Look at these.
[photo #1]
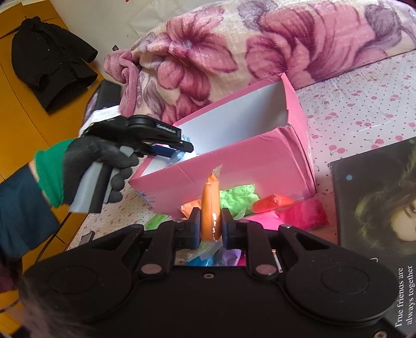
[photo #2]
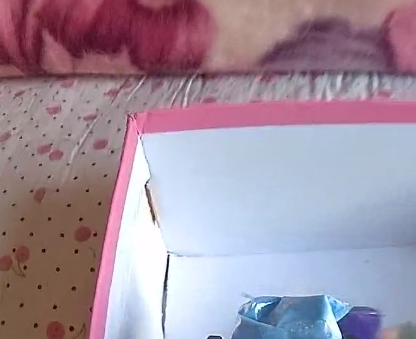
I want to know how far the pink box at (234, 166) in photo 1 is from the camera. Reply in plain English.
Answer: Around 0.218 metres.
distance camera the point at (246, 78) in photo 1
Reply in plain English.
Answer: Maybe 0.483 metres.
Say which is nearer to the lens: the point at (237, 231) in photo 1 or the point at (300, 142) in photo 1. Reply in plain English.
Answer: The point at (237, 231) in photo 1 is nearer the lens.
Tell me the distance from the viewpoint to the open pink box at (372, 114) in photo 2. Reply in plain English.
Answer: 0.201 metres or so.
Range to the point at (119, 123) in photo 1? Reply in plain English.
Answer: About 0.229 metres from the camera.
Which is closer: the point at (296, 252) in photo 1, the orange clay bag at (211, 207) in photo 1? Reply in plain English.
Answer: The point at (296, 252) in photo 1 is nearer.
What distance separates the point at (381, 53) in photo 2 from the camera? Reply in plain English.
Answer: Around 0.363 metres.
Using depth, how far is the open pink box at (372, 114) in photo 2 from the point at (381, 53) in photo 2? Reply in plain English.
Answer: 0.190 metres
